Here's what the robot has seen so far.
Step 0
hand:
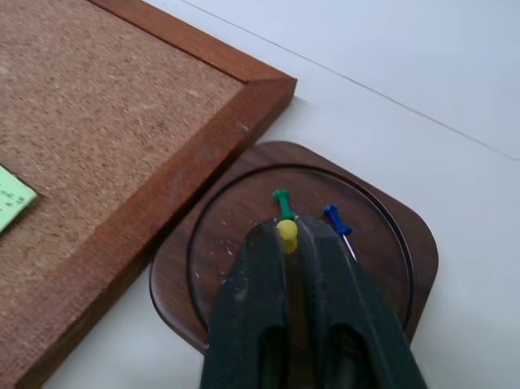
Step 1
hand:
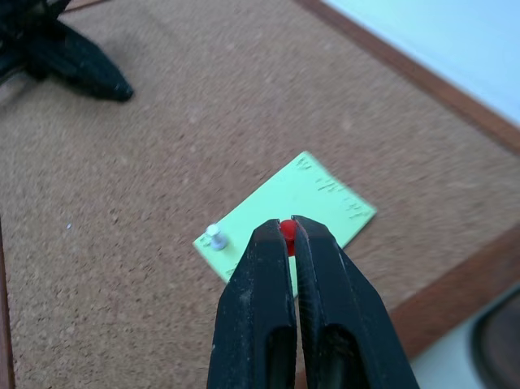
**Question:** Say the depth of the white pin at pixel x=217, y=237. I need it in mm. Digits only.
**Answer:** 147

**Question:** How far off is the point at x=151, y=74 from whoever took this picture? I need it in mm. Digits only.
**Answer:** 232

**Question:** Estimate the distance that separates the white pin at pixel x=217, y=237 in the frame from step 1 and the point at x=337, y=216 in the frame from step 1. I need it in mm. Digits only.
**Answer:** 59

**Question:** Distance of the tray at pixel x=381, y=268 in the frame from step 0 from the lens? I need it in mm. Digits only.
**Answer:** 118

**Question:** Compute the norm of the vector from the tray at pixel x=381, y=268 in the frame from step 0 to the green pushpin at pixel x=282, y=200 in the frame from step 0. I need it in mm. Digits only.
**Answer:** 45

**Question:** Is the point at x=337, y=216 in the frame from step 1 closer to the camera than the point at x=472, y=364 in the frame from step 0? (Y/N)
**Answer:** N.

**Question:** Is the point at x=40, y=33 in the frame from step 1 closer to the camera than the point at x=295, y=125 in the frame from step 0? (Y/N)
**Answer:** N.

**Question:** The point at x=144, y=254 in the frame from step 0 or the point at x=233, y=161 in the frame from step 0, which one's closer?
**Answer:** point at x=144, y=254 in the frame from step 0

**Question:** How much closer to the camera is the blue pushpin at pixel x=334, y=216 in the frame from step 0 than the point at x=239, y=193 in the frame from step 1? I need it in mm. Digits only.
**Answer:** 44

